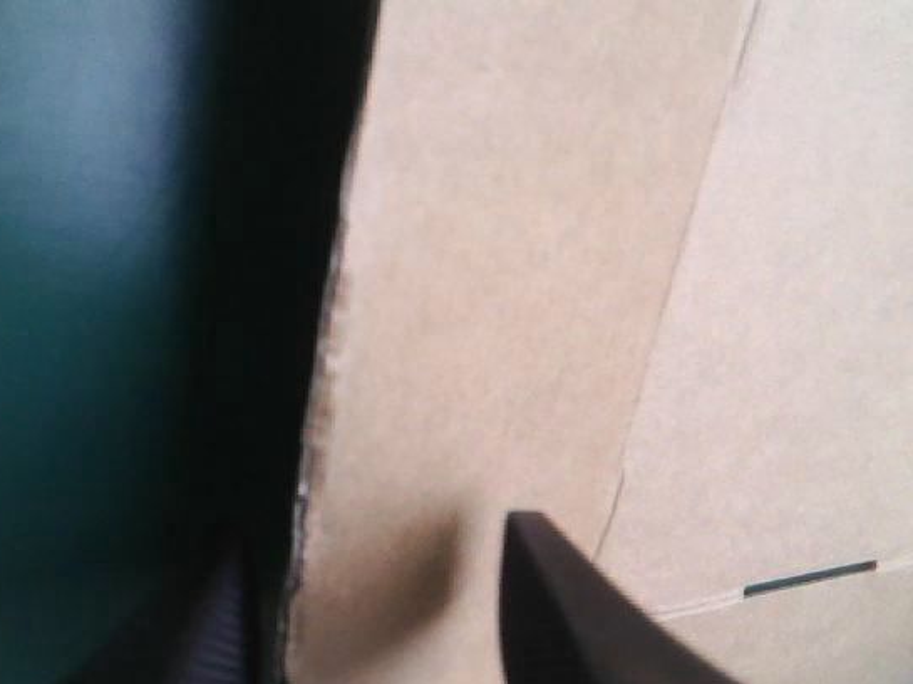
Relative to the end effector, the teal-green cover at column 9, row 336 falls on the left.
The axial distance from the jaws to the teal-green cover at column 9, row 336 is 6 millimeters.
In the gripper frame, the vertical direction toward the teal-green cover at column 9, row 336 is up.
